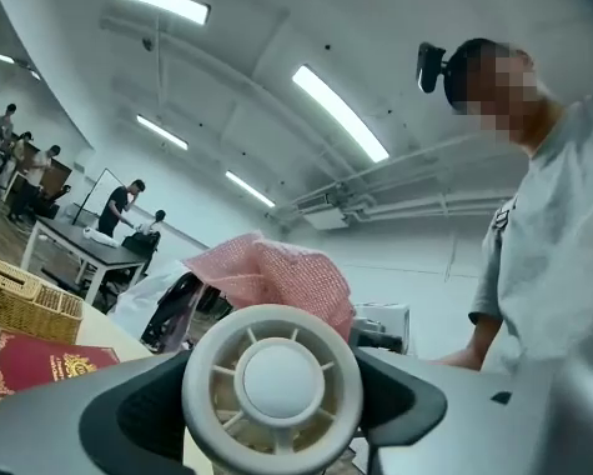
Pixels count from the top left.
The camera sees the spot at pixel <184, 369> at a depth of 0.07 m.
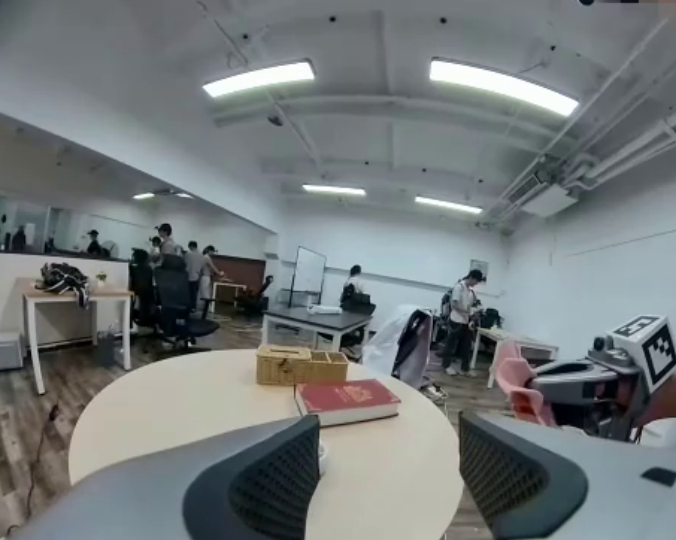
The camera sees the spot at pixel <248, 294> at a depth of 5.60 m.
